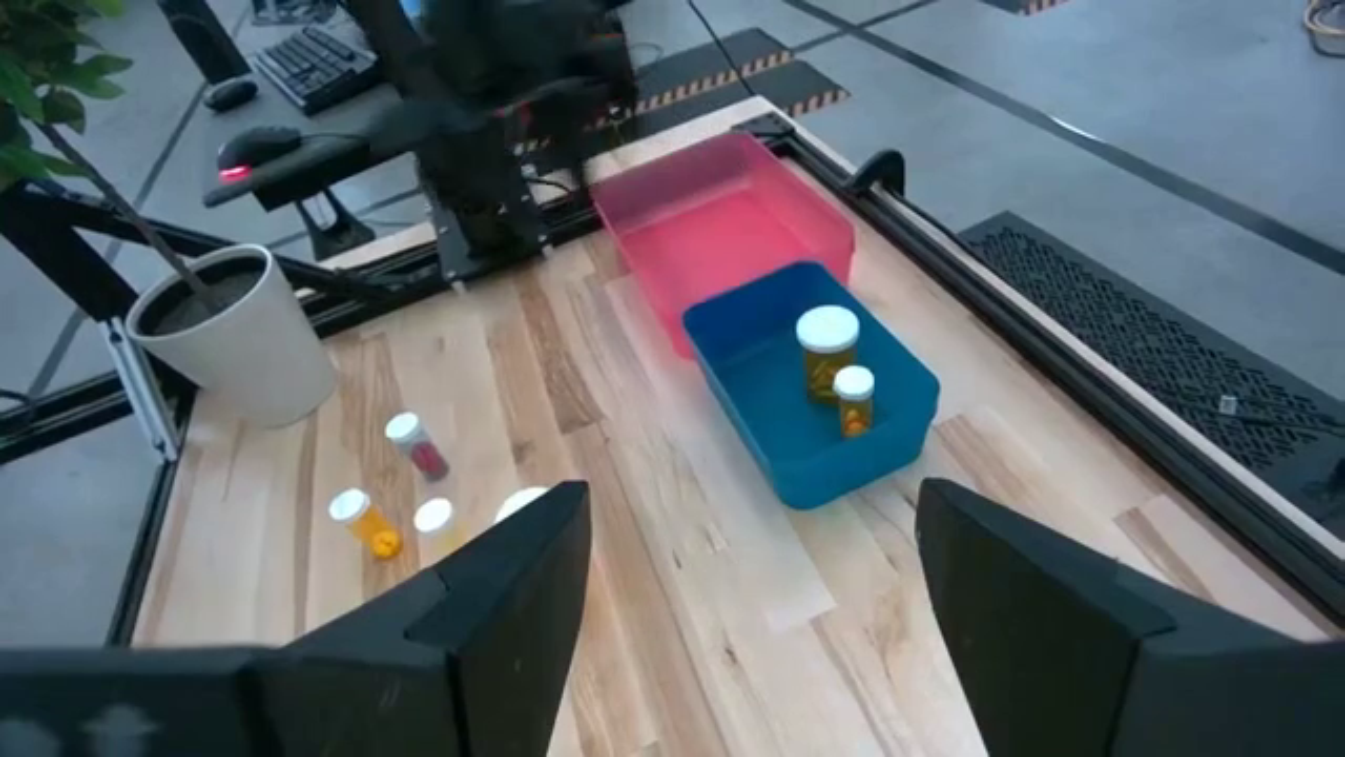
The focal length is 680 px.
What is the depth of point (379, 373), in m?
0.71
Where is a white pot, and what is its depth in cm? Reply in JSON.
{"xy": [255, 358], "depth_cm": 63.5}
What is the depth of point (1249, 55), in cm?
234.6
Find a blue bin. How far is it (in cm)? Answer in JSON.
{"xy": [820, 463], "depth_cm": 44.6}
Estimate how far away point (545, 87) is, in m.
0.45
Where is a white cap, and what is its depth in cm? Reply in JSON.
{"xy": [829, 324], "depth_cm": 50.8}
